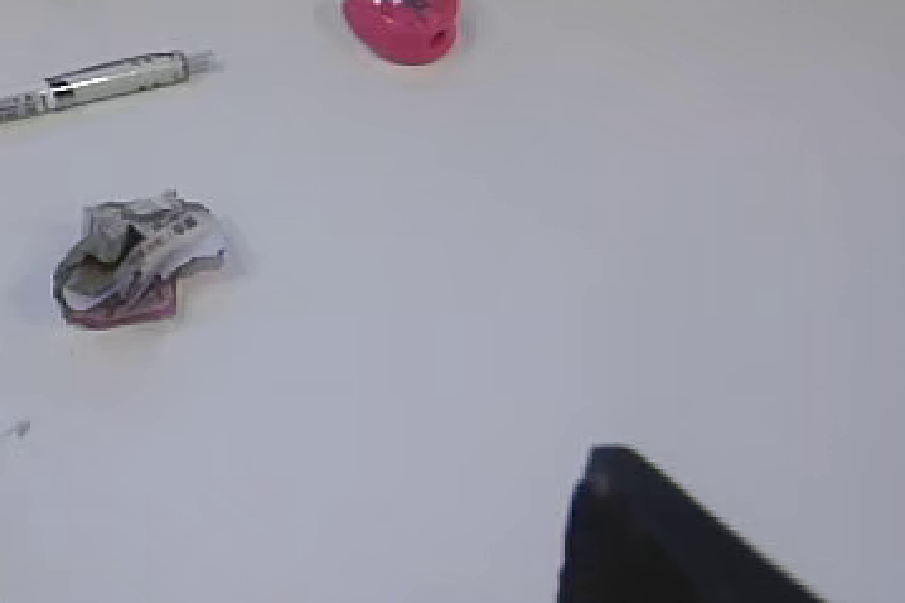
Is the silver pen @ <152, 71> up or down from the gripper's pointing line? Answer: Down.
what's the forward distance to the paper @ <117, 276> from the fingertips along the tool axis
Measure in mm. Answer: Around 239 millimetres.
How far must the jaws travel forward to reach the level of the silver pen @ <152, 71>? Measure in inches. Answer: Around 13.3 inches.
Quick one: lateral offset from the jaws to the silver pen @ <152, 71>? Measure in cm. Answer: Left: 3.5 centimetres.
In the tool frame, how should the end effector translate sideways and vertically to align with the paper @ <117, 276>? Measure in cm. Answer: Left: 4.1 centimetres, then down: 9.6 centimetres.
